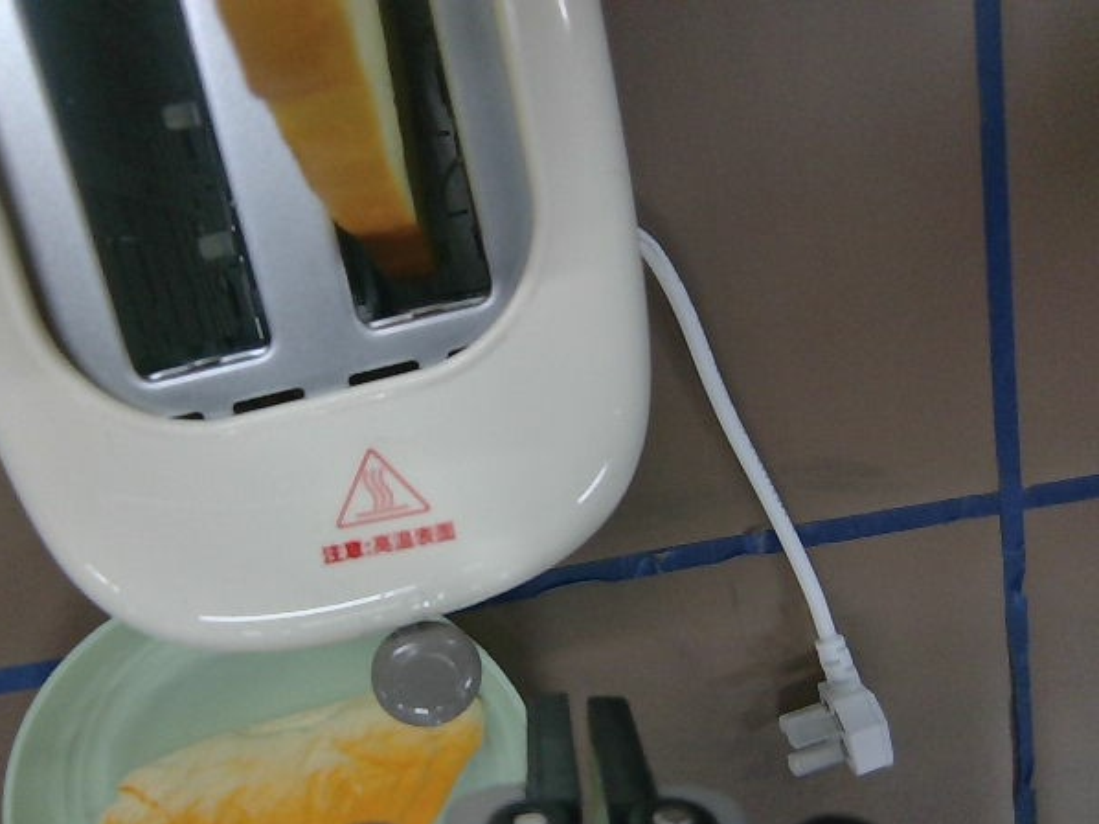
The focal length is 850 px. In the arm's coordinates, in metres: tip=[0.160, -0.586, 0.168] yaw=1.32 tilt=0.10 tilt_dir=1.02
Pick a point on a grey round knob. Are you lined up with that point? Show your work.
Grey round knob: pixel (425, 672)
Spot straight below the gripper: (505, 542)
Error right in the image ≈ -0.029 m
Error up in the image ≈ 0.004 m
Image right, in the arm's axes = (cos(yaw), sin(yaw)) = (cos(1.32), sin(1.32)) = (0.248, 0.969)
Image up, in the arm's axes = (-sin(yaw), cos(yaw)) = (-0.969, 0.248)
Move = error right × image right + error up × image up = -0.029 × (0.248, 0.969) + 0.004 × (-0.969, 0.248) = (-0.011, -0.027) m
Target = tip + move = (0.160, -0.586) + (-0.011, -0.027) = (0.149, -0.613) m
Length of the move = √((-0.011)² + (-0.027)²) = 0.029 m
Lined up (within 0.02 m)? 0.029 ≥ 0.02, so no
